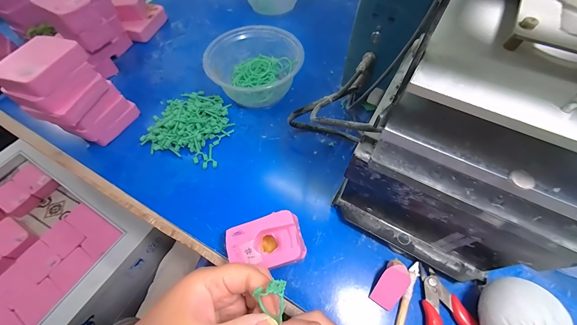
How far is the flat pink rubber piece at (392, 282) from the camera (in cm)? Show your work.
Edge pixels: (403, 264), (379, 305)
True size ~ 4.5 cm
Size in pixels = sqrt((403 - 379)**2 + (305 - 264)**2) = 48 px
Focal length ~ 250 px
Depth = focal length * true size / size in pixels = 250 * 4.5 / 48 = 23.4 cm
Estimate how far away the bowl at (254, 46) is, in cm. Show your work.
Edge pixels: (202, 60), (304, 60)
True size ~ 15.0 cm
Size in pixels = 304 - 202 = 102 px
Depth = focal length * true size / size in pixels = 250 * 15.0 / 102 = 36.8 cm
